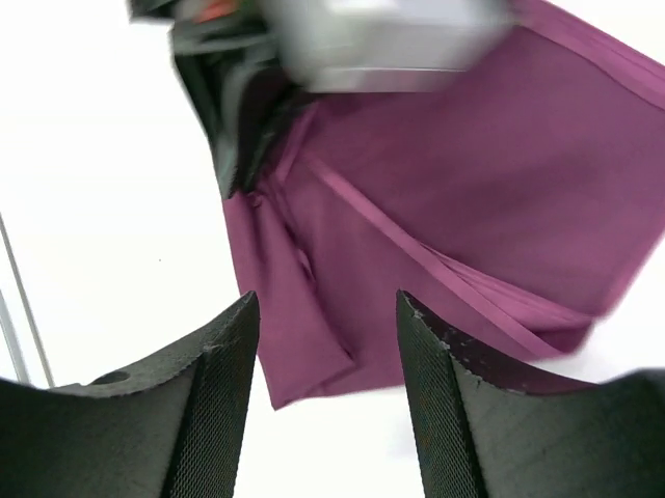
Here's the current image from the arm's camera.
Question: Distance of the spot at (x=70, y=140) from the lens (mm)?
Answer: 256

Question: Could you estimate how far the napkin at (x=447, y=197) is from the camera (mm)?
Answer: 235

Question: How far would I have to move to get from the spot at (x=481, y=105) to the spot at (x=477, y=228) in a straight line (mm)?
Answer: 72

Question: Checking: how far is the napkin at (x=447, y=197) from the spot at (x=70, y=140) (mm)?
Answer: 237

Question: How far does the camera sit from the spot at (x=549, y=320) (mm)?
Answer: 228

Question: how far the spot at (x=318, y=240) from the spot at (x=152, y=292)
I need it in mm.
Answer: 107

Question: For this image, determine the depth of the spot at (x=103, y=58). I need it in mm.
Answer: 256

